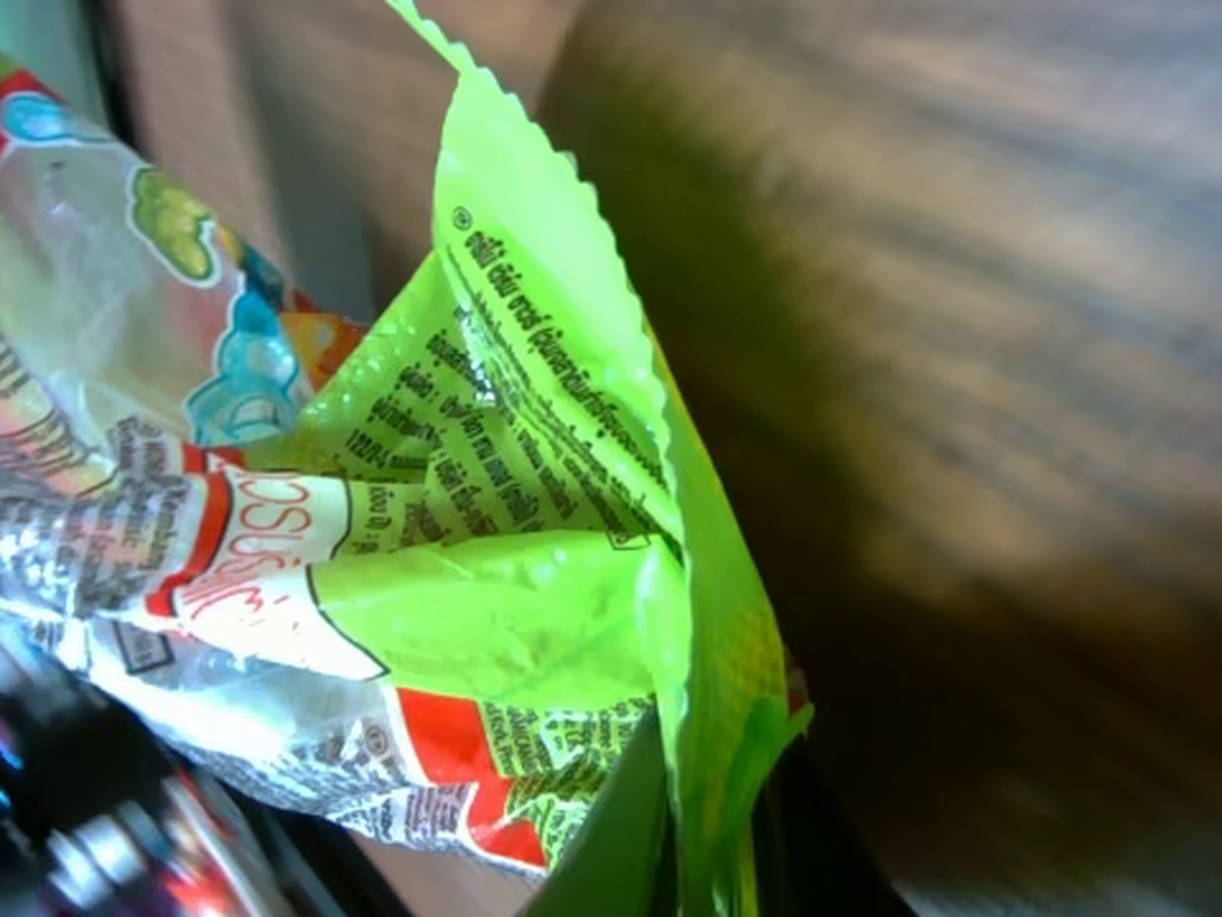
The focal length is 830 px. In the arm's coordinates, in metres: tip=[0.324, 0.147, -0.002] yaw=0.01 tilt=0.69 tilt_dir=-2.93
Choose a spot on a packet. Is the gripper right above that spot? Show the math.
Packet: pixel (367, 543)
Going straight down, the gripper lands at: (794, 682)
Offset right in the image ≈ -0.052 m
Offset up in the image ≈ 0.012 m
Image right, in the arm's axes = (cos(yaw), sin(yaw)) = (cos(0.01), sin(0.01)) = (1.000, 0.010)
Image up, in the arm's axes = (-sin(yaw), cos(yaw)) = (-0.010, 1.000)
Move = offset right × image right + offset up × image up = -0.052 × (1.000, 0.010) + 0.012 × (-0.010, 1.000) = (-0.052, 0.011) m
New position = tip + move = (0.324, 0.147) + (-0.052, 0.011) = (0.272, 0.158) m
Distance to move = √((-0.052)² + 0.011²) = 0.053 m
Lined up (within 0.02 m)? 0.053 ≥ 0.02, so no
